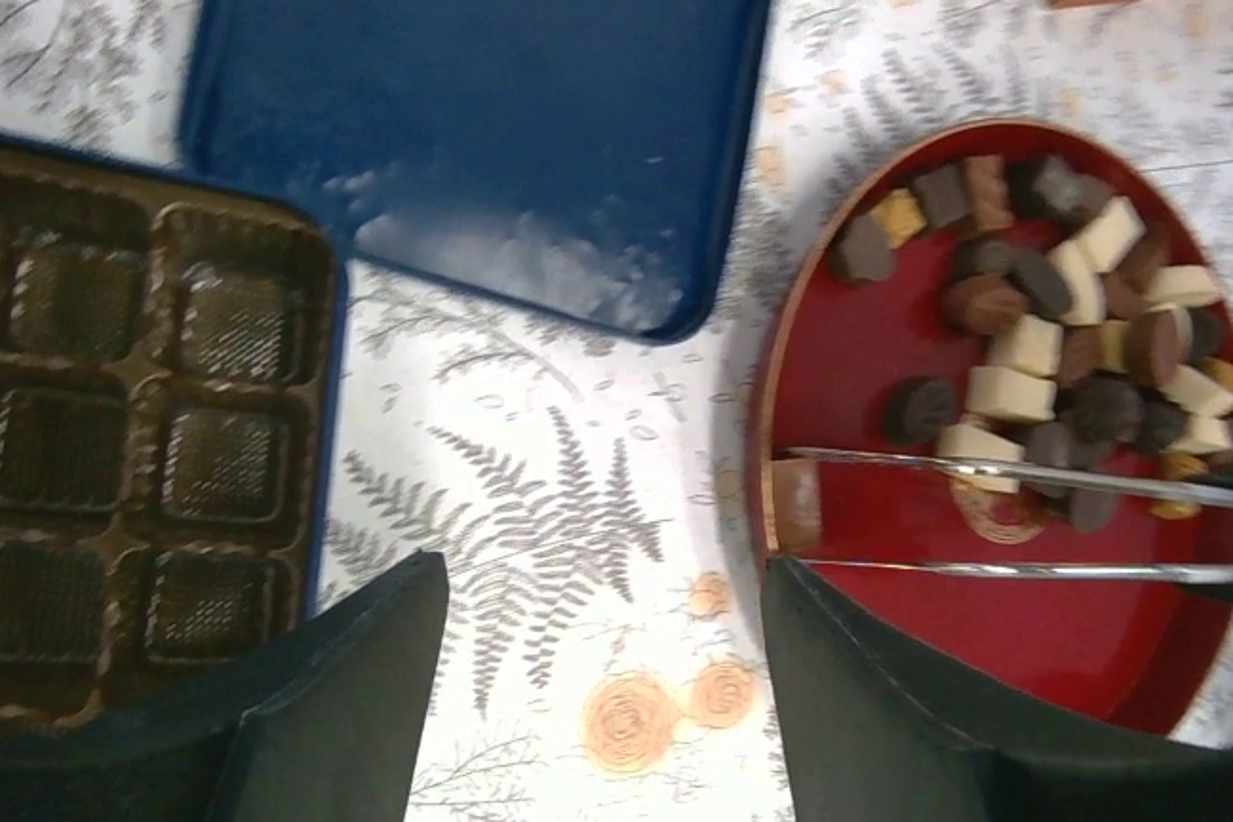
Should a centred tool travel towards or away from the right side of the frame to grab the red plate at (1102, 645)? Towards.
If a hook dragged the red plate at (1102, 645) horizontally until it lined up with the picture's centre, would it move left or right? Left.
